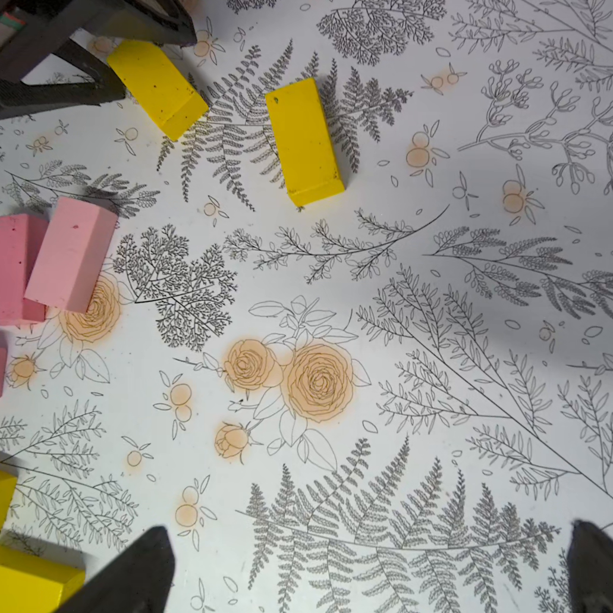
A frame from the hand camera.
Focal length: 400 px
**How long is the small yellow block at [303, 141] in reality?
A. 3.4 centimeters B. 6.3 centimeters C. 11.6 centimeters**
B

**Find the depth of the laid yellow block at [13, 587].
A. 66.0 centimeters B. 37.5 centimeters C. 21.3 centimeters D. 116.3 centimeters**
C

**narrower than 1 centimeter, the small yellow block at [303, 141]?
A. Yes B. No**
B

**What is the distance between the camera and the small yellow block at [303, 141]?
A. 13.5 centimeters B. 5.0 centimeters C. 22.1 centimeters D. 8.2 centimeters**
C

